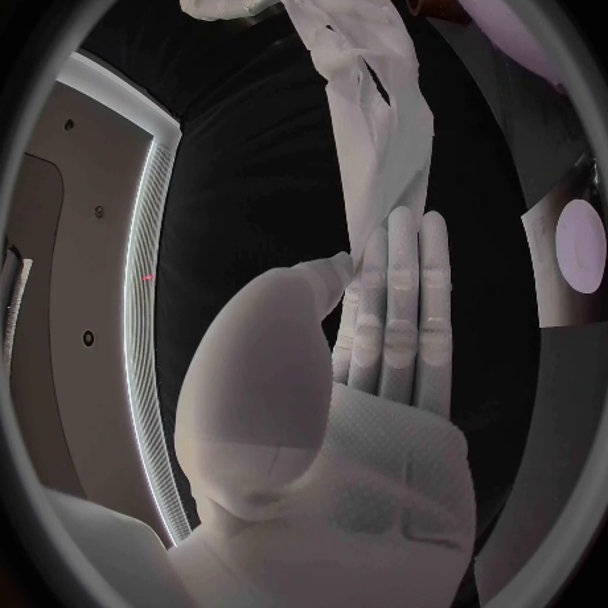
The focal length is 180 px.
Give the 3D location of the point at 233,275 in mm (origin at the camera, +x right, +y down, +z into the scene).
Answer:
(-319, -102, 777)

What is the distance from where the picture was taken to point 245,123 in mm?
744

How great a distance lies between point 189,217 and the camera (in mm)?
915

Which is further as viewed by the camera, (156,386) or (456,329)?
(156,386)

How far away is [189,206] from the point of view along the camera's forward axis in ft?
3.01

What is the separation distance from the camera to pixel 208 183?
2.789 ft

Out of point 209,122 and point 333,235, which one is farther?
point 209,122

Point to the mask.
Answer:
(377, 128)

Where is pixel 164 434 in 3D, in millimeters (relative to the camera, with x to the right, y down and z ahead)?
(-1168, 868, 1100)

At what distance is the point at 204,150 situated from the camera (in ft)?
2.88

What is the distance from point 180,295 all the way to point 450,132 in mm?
1456

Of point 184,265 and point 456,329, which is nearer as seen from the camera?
point 456,329

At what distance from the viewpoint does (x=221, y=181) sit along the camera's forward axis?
807mm

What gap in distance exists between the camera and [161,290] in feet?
3.44

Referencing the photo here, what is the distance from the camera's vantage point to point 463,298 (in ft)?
1.39

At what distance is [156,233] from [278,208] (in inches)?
39.21

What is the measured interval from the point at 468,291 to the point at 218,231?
1044 millimetres
